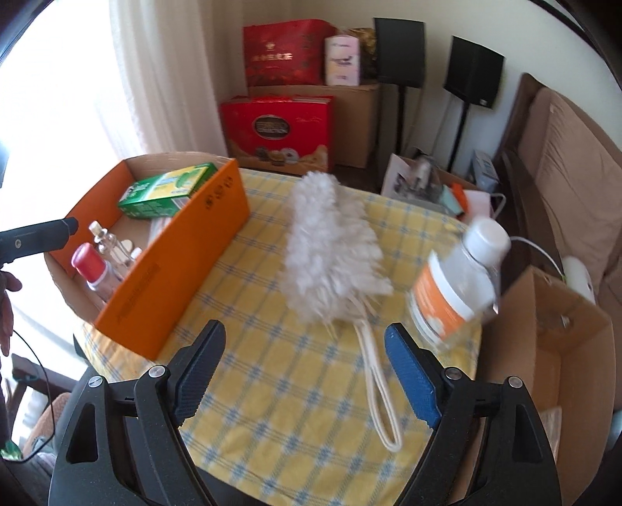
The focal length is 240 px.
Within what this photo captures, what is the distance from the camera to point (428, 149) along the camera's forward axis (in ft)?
2.707

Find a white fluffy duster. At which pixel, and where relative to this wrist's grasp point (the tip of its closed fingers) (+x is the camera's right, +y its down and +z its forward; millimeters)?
(331, 241), offset (22, -51, 84)

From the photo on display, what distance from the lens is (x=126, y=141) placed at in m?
0.361

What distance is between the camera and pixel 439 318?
16.8cm

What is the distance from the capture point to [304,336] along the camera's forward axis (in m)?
0.216

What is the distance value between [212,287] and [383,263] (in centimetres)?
19.5

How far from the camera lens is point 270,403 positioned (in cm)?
17.6

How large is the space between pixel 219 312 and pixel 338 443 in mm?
171

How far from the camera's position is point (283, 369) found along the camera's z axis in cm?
19.6

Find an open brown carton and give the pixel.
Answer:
[544,350]

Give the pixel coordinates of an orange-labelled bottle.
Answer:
(455, 288)

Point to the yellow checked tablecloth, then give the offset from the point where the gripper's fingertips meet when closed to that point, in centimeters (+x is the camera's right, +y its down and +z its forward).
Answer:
(272, 389), offset (-2.9, 7.7, 5.5)

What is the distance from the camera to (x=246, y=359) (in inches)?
7.96

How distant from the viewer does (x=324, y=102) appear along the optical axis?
48.9 centimetres

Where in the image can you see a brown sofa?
[564,175]

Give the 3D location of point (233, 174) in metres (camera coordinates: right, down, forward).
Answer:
(-0.083, -0.097, 0.257)

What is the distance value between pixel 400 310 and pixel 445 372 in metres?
0.166

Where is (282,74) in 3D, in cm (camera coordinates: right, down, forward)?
(-6.3, -50.8, 51.8)

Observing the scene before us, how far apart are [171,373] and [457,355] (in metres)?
0.237

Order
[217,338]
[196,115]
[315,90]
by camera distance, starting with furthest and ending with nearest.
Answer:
[315,90], [196,115], [217,338]

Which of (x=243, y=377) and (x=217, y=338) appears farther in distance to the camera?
(x=243, y=377)

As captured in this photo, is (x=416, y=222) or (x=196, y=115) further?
(x=196, y=115)
